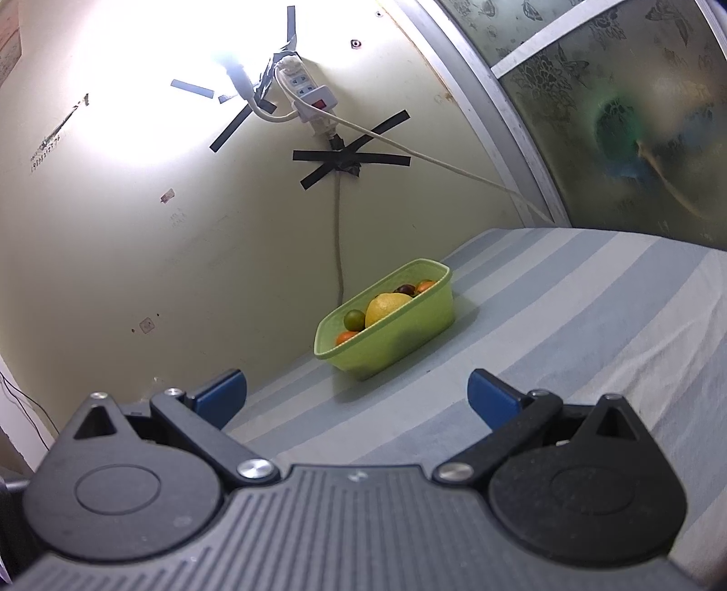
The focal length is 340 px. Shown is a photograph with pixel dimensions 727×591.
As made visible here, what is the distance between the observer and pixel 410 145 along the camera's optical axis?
56.7 cm

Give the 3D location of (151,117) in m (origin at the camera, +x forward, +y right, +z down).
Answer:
(0.504, -0.403, -0.342)

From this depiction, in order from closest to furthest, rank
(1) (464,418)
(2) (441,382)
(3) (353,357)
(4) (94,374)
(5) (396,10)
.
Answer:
(1) (464,418)
(2) (441,382)
(3) (353,357)
(5) (396,10)
(4) (94,374)

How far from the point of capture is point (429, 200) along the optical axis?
590mm

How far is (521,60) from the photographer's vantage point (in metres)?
0.382

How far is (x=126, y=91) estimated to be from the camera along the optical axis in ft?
1.584

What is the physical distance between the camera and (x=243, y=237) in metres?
0.572

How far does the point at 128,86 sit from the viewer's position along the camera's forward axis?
18.95 inches

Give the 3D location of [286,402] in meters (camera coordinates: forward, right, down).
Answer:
(0.426, -0.094, 0.145)

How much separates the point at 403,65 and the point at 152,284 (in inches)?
25.18

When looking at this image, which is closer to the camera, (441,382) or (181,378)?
(441,382)

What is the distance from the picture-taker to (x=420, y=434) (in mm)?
229

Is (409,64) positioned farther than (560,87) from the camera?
Yes

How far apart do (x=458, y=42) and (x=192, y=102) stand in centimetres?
50.4

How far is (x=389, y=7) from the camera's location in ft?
1.602

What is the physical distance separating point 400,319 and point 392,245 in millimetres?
291

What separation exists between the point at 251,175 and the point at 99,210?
343 millimetres

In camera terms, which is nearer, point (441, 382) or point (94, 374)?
point (441, 382)

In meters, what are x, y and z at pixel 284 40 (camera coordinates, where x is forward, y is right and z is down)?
(0.501, -0.139, -0.480)

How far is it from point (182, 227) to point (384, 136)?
40.4 centimetres

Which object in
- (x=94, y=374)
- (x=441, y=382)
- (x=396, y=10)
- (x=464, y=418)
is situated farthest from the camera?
(x=94, y=374)

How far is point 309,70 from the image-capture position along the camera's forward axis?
0.521 m

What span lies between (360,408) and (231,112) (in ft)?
1.772
